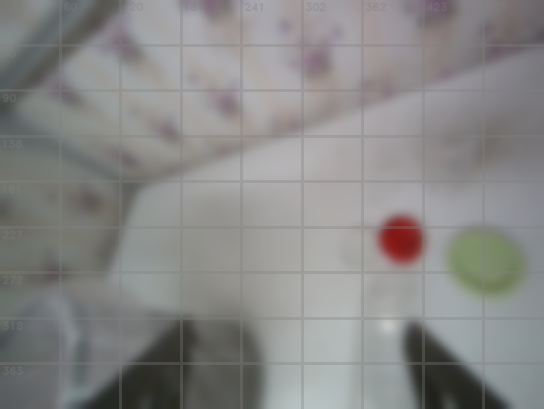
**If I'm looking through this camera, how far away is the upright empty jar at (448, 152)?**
0.253 metres

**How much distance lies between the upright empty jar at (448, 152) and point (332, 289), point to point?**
0.248 metres

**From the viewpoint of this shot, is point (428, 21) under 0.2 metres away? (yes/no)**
No

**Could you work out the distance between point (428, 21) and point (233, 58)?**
0.379 metres

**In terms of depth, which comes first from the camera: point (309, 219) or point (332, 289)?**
Point (332, 289)

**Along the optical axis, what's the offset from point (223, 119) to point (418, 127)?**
-0.225 metres

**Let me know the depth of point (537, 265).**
0.248 metres

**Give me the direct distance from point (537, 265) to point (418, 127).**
0.260 metres

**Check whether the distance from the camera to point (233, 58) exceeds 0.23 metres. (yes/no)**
Yes

